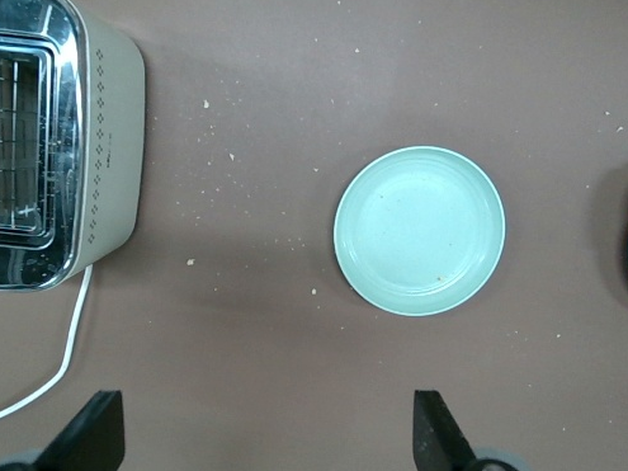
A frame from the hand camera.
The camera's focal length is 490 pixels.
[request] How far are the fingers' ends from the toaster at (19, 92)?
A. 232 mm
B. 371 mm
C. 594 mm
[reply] B
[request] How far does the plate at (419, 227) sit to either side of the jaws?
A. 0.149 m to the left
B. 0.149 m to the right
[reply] B
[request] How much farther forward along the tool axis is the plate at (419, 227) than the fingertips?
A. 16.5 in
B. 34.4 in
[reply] A
